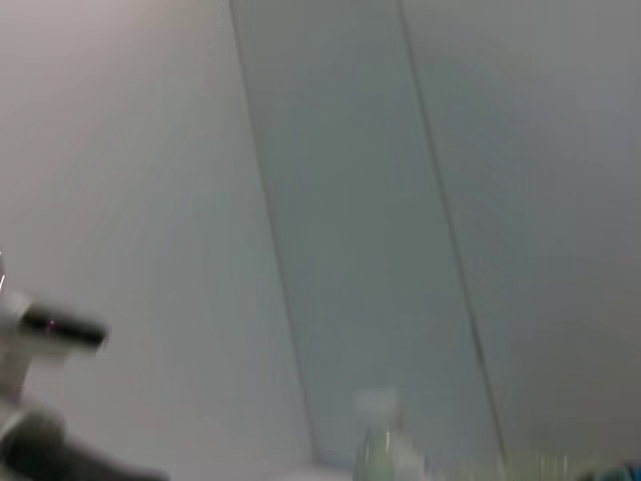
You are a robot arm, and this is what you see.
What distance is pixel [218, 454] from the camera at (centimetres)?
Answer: 89.4
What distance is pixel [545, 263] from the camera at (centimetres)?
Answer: 59.0
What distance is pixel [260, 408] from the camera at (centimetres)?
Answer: 94.3
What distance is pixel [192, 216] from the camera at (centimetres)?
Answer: 93.0
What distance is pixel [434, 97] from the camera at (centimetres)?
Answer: 68.9
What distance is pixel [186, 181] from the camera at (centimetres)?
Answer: 93.4
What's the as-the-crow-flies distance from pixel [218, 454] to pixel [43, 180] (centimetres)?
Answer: 45.7
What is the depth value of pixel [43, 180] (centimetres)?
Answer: 81.9
